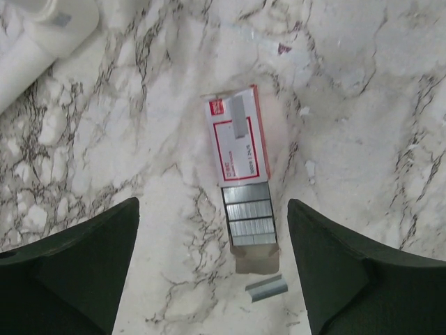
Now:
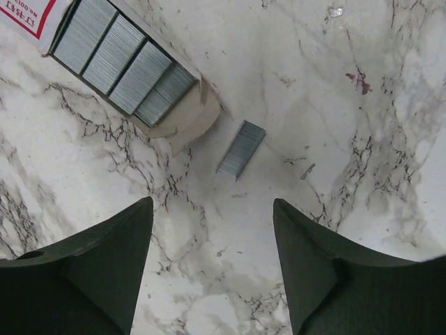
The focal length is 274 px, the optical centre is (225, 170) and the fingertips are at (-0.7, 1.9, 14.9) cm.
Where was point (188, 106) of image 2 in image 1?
[260, 249]
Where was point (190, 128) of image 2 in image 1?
[253, 262]
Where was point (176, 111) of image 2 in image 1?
[252, 248]
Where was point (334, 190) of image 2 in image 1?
out of view
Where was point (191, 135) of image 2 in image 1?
[253, 267]
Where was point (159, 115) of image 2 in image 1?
[242, 244]
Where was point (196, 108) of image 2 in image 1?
[264, 254]
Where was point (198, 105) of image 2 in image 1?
[266, 253]
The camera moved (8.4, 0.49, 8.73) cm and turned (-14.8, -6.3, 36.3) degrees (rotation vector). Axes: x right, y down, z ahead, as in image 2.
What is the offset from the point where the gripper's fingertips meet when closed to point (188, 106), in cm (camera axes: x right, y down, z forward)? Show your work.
Match in image 1: (260, 249)
Lens distortion: small
Corrected for the turn = (260, 249) rotated by (14.8, 6.3, -36.3) degrees = (307, 137)
Disparity in x = 307 − 188 = 119 px
Pixels from centre = 307 − 225 = 82 px
Depth = (focal length × move right − pixels from centre × move ahead) / disparity = (274 × 8.4 − 82 × 8.73) / 119 = (2301.6 − 715.86) / 119 = 1585.74 / 119 = 13.3 cm
Right of the camera = (x − centre x) × depth / focal length = (188 − 225) × 13.3 / 274 = -1.8 cm
Down from the camera = (y − centre y) × depth / focal length = (106 − 170) × 13.3 / 274 = -3.1 cm
From the fingertips = (right, down, depth) − fingertips = (-1.8, -3.1, 13.3) − (-0.7, 1.9, 14.9) = (-1.1, -5.0, -1.6) cm
If I closed now, would that point be between the fingertips? no
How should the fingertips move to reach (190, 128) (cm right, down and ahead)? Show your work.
Match in image 1: (253, 262)
Lens distortion: small
Corrected for the turn = (253, 262) rotated by (14.8, 6.3, -36.3) degrees = (308, 151)
Disparity in x = 308 − 190 = 118 px
Pixels from centre = 308 − 225 = 83 px
Depth = (focal length × move right − pixels from centre × move ahead) / disparity = (274 × 8.4 − 83 × 8.73) / 118 = (2301.6 − 724.59) / 118 = 1577.01 / 118 = 13.4 cm
Right of the camera = (x − centre x) × depth / focal length = (190 − 225) × 13.4 / 274 = -1.7 cm
Down from the camera = (y − centre y) × depth / focal length = (128 − 170) × 13.4 / 274 = -2.1 cm
From the fingertips = (right, down, depth) − fingertips = (-1.7, -2.1, 13.4) − (-0.7, 1.9, 14.9) = (-1.0, -4.0, -1.5) cm
If I closed now, would that point be between the fingertips? no
